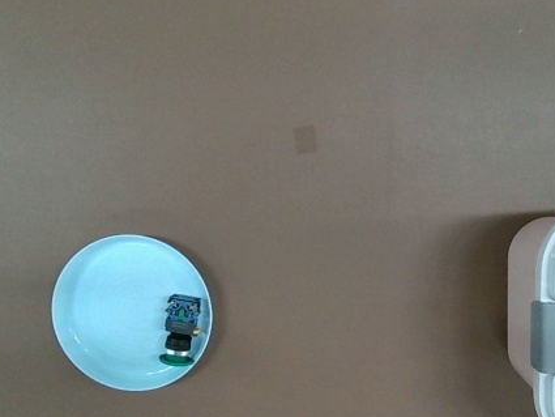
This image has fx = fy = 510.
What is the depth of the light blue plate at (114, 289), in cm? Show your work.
Actual size ≈ 18.5 cm
Opposite edges: (52, 313), (212, 313)
Apparent size = 212 - 52 = 160 px
Distance from the camera = focal length * actual size / apparent size = 510 * 18.5 / 160 = 59.0 cm
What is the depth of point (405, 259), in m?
0.594
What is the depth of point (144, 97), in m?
0.565
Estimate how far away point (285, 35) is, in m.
0.556
